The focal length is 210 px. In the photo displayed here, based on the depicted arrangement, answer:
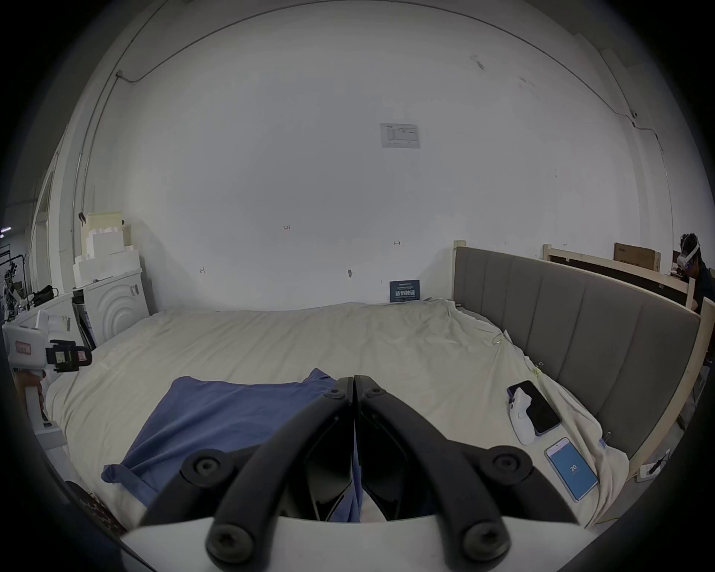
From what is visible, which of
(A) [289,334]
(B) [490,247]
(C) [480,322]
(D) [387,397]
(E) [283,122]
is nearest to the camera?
(D) [387,397]

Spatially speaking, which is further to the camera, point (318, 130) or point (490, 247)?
point (490, 247)

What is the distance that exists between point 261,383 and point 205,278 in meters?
1.03

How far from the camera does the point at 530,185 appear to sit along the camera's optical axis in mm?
1035

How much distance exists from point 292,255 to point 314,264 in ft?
0.45

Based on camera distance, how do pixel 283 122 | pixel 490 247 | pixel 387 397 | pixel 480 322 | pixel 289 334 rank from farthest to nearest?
pixel 490 247 > pixel 283 122 > pixel 289 334 > pixel 480 322 > pixel 387 397

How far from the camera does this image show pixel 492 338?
2.015 ft

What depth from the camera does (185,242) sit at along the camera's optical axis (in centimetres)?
110.2

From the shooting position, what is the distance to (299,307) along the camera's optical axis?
121.4 centimetres

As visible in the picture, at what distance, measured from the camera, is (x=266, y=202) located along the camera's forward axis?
1.07 m

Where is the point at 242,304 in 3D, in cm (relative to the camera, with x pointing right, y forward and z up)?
(-72.5, 120.3, -11.4)

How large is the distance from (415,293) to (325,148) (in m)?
0.98

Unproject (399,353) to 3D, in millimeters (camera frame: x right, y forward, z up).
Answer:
(132, 643, -213)

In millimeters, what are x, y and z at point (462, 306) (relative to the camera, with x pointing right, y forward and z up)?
(515, 962, -99)

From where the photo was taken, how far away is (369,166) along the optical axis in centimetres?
103.6

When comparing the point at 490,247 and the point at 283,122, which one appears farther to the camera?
the point at 490,247

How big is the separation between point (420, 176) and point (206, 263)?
4.637 ft

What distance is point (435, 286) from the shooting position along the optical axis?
1.20 metres

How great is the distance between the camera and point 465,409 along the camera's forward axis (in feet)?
1.26

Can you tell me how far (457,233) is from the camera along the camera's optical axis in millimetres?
1124

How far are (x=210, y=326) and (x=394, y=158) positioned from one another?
132.1 cm

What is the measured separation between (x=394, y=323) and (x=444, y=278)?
522 millimetres

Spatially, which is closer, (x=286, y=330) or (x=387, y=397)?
(x=387, y=397)
